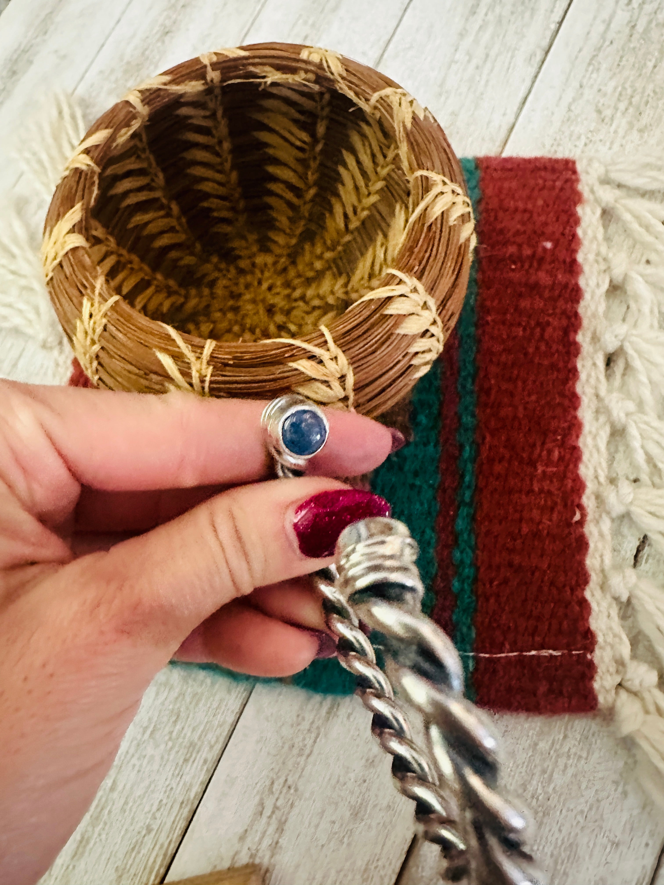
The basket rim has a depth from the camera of 0.28m.
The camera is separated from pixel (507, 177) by 0.40m.
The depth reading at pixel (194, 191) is 0.37m.
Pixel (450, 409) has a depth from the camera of 0.37m.
